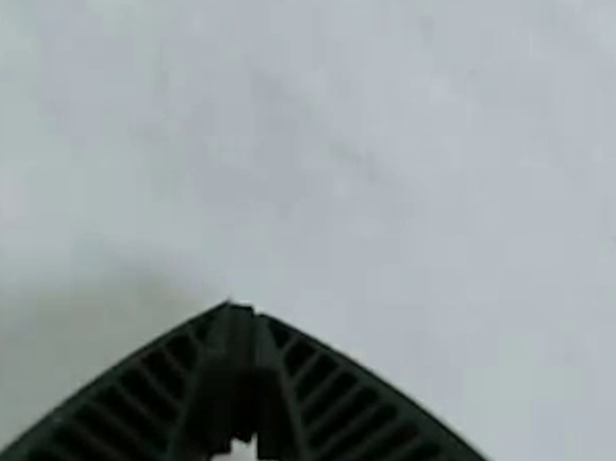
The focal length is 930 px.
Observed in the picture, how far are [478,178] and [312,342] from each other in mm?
41

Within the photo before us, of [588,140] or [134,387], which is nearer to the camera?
[134,387]

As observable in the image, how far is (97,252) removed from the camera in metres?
0.142

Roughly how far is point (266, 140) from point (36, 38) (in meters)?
0.040

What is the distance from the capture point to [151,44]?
145mm

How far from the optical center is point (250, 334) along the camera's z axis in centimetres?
12.4

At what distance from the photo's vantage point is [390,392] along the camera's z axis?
0.107 metres

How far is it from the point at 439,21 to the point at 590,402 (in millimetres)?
61

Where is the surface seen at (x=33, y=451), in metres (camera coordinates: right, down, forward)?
(-0.028, 0.023, 0.096)

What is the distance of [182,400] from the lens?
108mm

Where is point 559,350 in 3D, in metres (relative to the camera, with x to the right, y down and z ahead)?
(0.037, 0.018, 0.138)

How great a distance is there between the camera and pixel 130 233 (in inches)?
5.60

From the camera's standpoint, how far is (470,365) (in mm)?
138

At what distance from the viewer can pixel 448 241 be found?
0.140 metres

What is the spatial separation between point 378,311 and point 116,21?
0.061 m

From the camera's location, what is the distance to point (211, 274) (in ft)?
0.463

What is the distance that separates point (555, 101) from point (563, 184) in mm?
13

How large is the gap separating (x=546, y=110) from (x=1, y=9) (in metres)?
0.087

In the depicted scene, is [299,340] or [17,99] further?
[17,99]

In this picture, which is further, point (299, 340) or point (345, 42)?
point (345, 42)

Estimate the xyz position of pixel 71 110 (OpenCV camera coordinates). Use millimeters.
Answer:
(-37, -19, 145)
